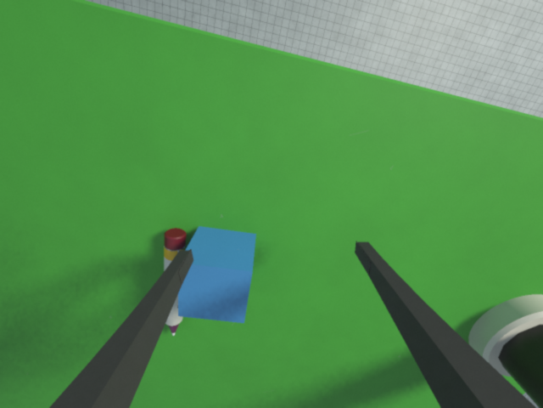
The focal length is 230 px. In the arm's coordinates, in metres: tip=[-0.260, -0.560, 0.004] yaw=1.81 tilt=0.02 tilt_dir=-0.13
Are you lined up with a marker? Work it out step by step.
Marker: at (170, 249)
Going straight down, the gripper lands at: (272, 215)
Gap right in the image ≈ -0.076 m
Gap up in the image ≈ -0.016 m
Image right, in the arm's axes = (cos(yaw), sin(yaw)) = (cos(1.81), sin(1.81)) = (-0.237, 0.972)
Image up, in the arm's axes = (-sin(yaw), cos(yaw)) = (-0.972, -0.237)
Move = gap right * image right + gap up * image up = -0.076 * (-0.237, 0.972) + (-0.016) * (-0.972, -0.237) = (0.034, -0.070) m
New position = tip + move = (-0.260, -0.560) + (0.034, -0.070) = (-0.226, -0.630) m
Length of the move = sqrt(0.034^2 + (-0.070)^2) = 0.078 m
Lined up (within 0.02 m)? 0.078 >= 0.02, so no
